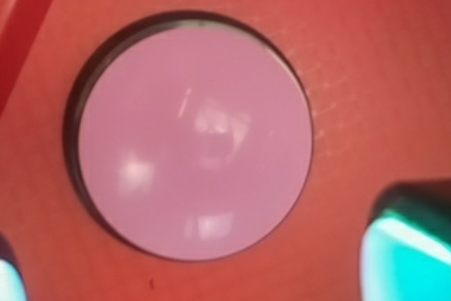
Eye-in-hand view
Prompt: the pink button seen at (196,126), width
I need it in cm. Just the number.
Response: 6.9

